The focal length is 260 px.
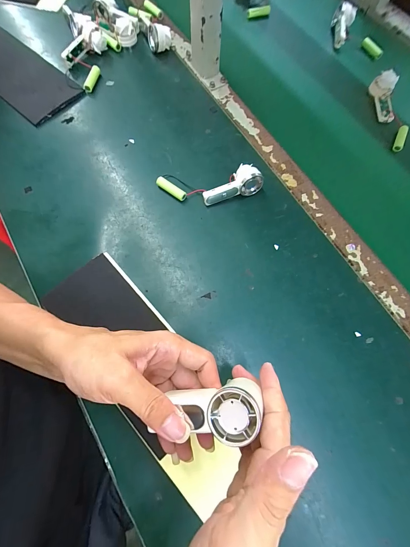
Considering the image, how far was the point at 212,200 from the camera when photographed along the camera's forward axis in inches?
15.81

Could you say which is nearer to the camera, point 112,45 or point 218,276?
point 218,276

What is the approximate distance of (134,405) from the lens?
0.192 metres

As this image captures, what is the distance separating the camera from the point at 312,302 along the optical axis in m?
0.358

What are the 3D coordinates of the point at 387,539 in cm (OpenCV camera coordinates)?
(19.8, 28.8, 28.1)

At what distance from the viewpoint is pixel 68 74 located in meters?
0.507

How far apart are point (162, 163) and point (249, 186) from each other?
15.9 cm

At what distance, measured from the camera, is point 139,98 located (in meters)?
0.493

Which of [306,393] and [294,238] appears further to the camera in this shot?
[294,238]

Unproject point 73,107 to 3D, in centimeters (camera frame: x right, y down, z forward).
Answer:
(-24.3, -30.6, 48.3)

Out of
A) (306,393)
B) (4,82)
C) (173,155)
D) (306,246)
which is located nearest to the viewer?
(306,393)

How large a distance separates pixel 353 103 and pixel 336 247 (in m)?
0.328

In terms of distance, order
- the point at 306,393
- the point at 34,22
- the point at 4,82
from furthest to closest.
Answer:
the point at 34,22 → the point at 4,82 → the point at 306,393

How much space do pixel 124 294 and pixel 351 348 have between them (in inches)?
12.13

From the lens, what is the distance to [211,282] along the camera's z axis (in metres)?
0.370

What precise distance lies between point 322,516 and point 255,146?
1.685 ft

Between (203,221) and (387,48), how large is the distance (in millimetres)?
552

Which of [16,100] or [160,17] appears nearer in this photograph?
[16,100]

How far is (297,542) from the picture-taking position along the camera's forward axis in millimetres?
280

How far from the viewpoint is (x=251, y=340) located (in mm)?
345

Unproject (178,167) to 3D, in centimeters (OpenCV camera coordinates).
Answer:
(-4.5, -17.9, 43.9)

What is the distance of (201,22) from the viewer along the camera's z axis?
0.412 m

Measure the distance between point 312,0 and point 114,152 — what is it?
0.583 meters
